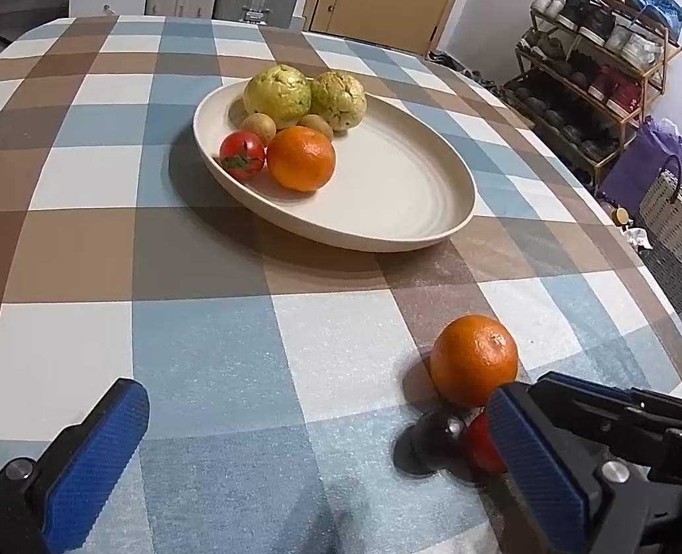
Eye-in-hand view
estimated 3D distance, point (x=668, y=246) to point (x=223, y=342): 120.7 cm
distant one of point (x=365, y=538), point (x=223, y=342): point (x=223, y=342)
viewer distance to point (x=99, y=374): 13.9 cm
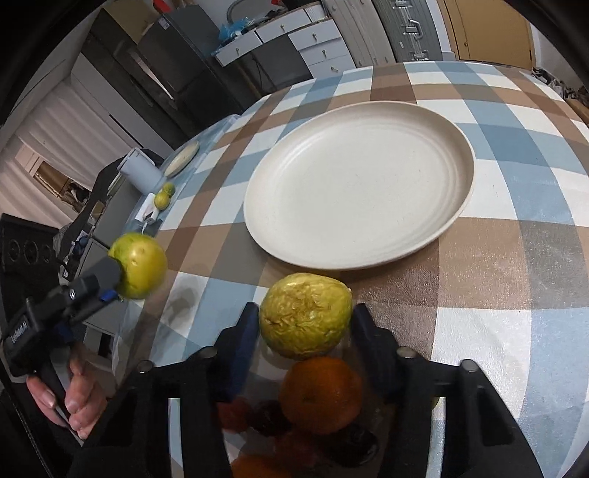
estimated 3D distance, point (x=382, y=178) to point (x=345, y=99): 20.7 cm
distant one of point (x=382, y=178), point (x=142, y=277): point (x=382, y=178)
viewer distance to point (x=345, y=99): 28.2 cm
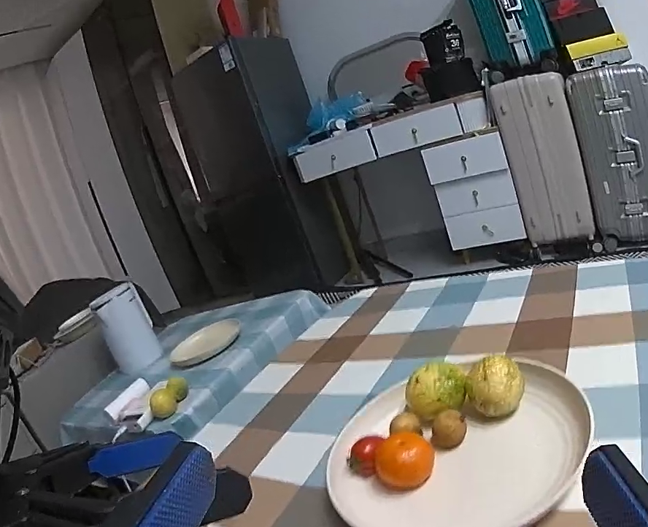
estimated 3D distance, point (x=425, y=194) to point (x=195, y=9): 193.8 cm
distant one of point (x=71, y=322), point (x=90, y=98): point (x=90, y=98)
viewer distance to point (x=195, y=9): 252.3 cm
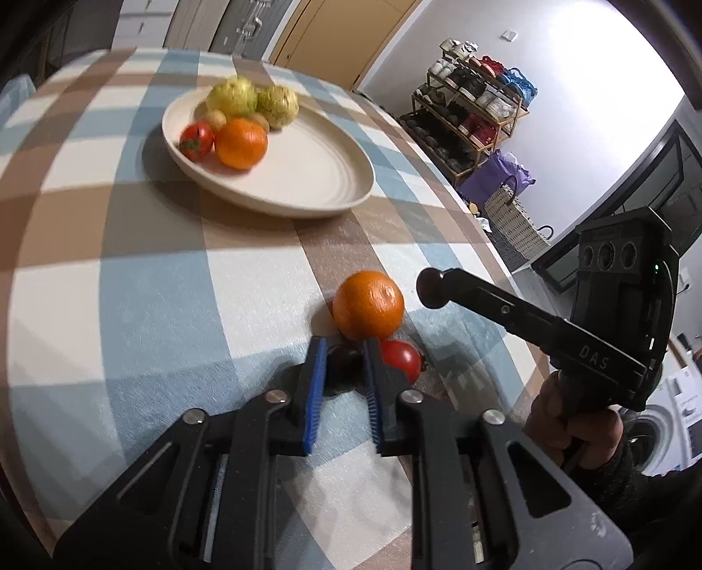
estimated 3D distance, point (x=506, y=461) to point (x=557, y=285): 287.4 cm
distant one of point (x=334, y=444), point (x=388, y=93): point (x=388, y=93)
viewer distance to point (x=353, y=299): 14.0 cm
